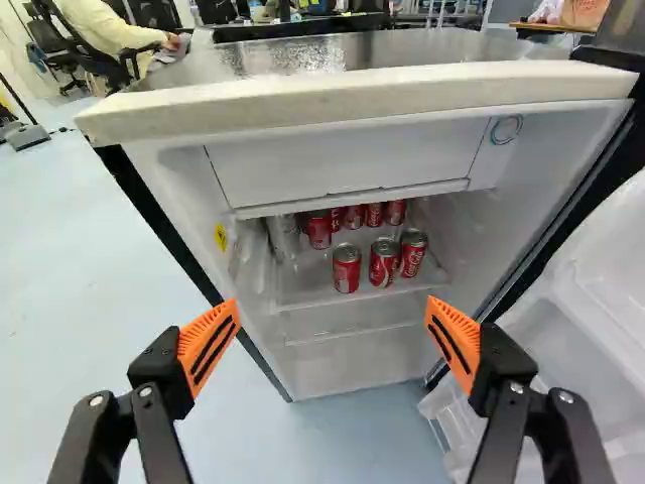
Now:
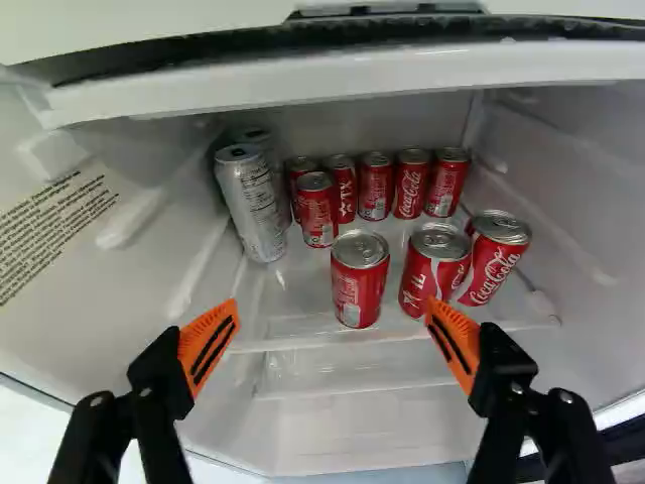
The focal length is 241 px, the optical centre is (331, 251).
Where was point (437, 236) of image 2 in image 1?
[383, 244]
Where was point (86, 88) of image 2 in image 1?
[254, 210]
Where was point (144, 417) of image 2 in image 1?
on the gripper
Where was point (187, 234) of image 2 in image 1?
[258, 250]
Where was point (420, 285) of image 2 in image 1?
[377, 269]
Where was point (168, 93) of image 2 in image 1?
[282, 210]
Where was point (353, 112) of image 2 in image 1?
hidden
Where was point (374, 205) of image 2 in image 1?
[353, 220]
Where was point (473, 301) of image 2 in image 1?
[406, 275]
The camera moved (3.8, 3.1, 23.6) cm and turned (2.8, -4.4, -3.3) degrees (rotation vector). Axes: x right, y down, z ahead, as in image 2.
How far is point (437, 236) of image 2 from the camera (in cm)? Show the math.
Same point in image 1: (383, 244)
Lens distortion: small
With the camera's turn undone = (383, 244) rotated by (-2.8, 4.4, 3.3) degrees = (403, 259)
Disparity in x = 403 - 437 = -34 px
Pixels from centre = 403 - 331 = 72 px
Depth = (focal length * move right - pixels from centre * move ahead) / disparity = (241 * 3.8 - 72 * 23.6) / (-34) = (915.8 - 1699.2) / (-34) = -783.4 / (-34) = 23.0 cm
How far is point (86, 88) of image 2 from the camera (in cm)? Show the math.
Same point in image 1: (254, 210)
Lens distortion: too large to triangulate
Depth by eye ~ 11.0 cm
